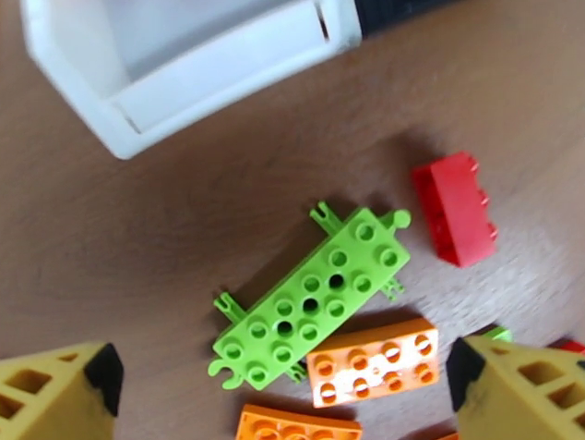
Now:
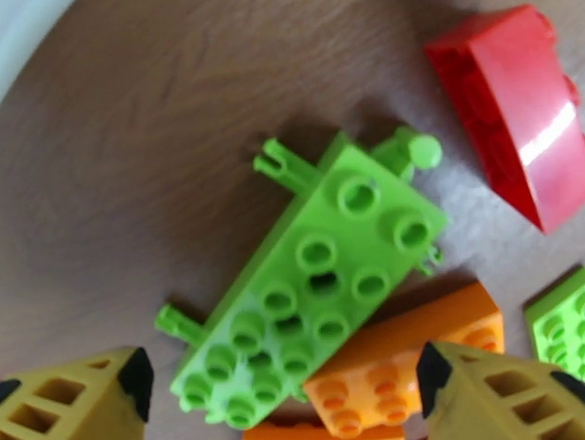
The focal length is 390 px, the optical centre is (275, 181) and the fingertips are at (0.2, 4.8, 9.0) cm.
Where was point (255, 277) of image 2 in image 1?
[299, 271]
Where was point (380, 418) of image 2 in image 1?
[351, 396]
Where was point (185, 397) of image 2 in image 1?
[223, 353]
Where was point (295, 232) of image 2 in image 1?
[329, 247]
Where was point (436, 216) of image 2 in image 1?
[402, 254]
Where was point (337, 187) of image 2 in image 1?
[355, 226]
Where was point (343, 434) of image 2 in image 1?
[324, 404]
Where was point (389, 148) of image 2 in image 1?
[383, 218]
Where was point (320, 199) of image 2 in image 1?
[346, 232]
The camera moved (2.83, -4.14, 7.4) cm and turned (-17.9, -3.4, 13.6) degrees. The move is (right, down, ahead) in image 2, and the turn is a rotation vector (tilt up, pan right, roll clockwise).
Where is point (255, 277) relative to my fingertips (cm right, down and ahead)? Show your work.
Match in image 1: (299, 271)
Lens distortion: small
With the camera's turn undone = (299, 271) rotated by (17.9, 3.4, -13.6) degrees = (328, 138)
Disparity in y = 138 - 277 = -139 px
Pixels from centre = 138 - 181 = -43 px
Depth = (focal length * move down - pixels from centre * move ahead) / disparity = (390 * (-4.14) - (-43) * 7.4) / (-139) = (-1614.6 - (-318.2)) / (-139) = -1296.4 / (-139) = 9.3 cm
Right of the camera = (x - centre x) * depth / focal length = (255 - 275) * 9.3 / 390 = -0.5 cm
Down from the camera = (y - centre y) * depth / focal length = (277 - 181) * 9.3 / 390 = 2.3 cm
From the fingertips = (right, down, depth) - fingertips = (-0.5, 2.3, 9.3) - (0.2, 4.8, 9.0) = (-0.7, -2.5, 0.3) cm
Would the fingertips close on that exact spot? no
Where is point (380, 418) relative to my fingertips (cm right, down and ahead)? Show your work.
Match in image 1: (351, 396)
Lens distortion: small
With the camera's turn undone = (351, 396) rotated by (17.9, 3.4, -13.6) degrees = (397, 236)
Disparity in y = 236 - 418 = -182 px
Pixels from centre = 236 - 181 = 55 px
Depth = (focal length * move down - pixels from centre * move ahead) / disparity = (390 * (-4.14) - 55 * 7.4) / (-182) = (-1614.6 - 407) / (-182) = -2021.6 / (-182) = 11.1 cm
Right of the camera ≈ 3.6 cm
Down from the camera ≈ 8.2 cm
From the fingertips = (right, down, depth) - fingertips = (3.6, 8.2, 11.1) - (0.2, 4.8, 9.0) = (3.4, 3.4, 2.1) cm
Would the fingertips close on that exact spot? no
